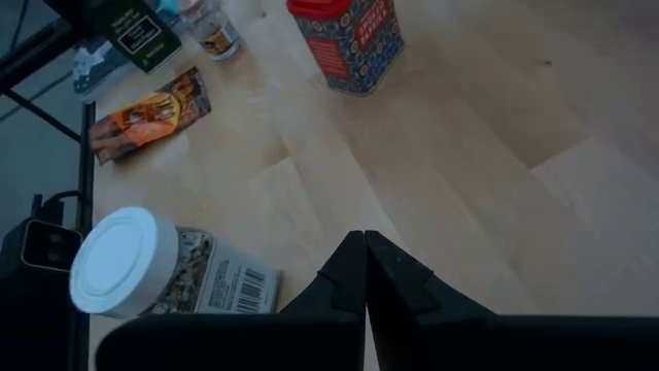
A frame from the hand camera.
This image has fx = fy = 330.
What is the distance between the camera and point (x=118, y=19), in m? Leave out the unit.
0.357
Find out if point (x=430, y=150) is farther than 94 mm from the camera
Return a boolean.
True
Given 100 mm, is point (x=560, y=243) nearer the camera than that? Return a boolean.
False
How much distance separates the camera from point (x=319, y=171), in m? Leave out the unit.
0.254
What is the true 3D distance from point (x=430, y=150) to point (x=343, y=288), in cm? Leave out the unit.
18.2
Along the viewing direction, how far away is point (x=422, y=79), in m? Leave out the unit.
0.260
